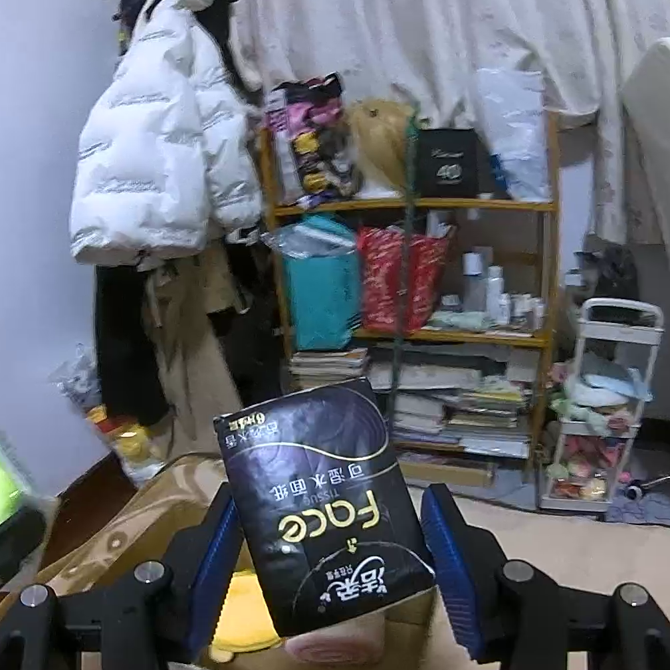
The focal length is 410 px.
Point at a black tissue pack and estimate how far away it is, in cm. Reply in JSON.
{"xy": [326, 514], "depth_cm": 10.1}
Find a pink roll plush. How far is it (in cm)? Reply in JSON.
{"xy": [348, 643], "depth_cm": 27.2}
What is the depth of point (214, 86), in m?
0.742
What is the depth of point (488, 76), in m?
0.689
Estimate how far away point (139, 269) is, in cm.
86.5
